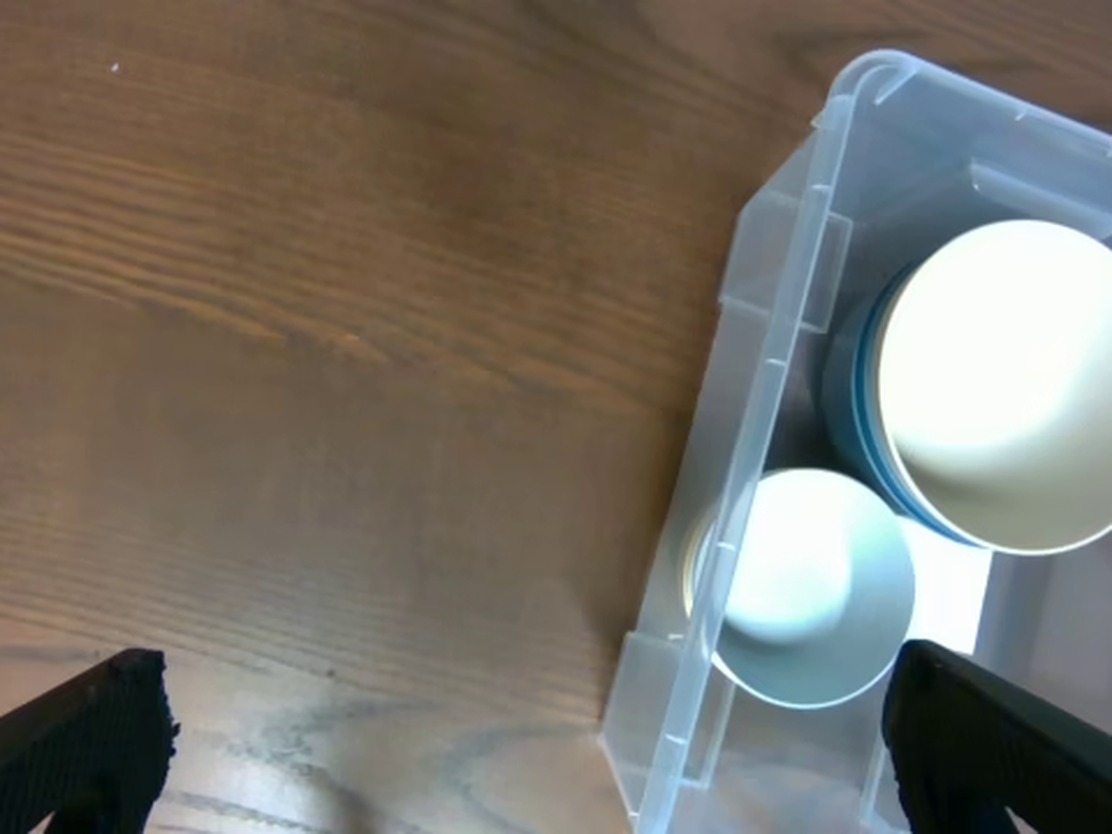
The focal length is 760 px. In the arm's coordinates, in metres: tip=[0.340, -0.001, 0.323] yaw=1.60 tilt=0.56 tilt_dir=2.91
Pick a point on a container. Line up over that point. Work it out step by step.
Container: at (932, 158)
Going straight down, the gripper lands at: (409, 524)
Offset right in the image ≈ 0.260 m
Offset up in the image ≈ 0.194 m
Image right, in the arm's axes = (cos(yaw), sin(yaw)) = (cos(1.60), sin(1.60)) = (-0.029, 1.000)
Image up, in the arm's axes = (-sin(yaw), cos(yaw)) = (-1.000, -0.029)
Move = offset right · image right + offset up · image up = 0.260 · (-0.029, 1.000) + 0.194 · (-1.000, -0.029) = (-0.202, 0.254) m
Target = tip + move = (0.340, -0.001) + (-0.202, 0.254) = (0.138, 0.253) m
Distance to move = √((-0.202)² + 0.254²) = 0.325 m
Lined up to begin with (within 0.02 m)? 0.325 ≥ 0.02, so no
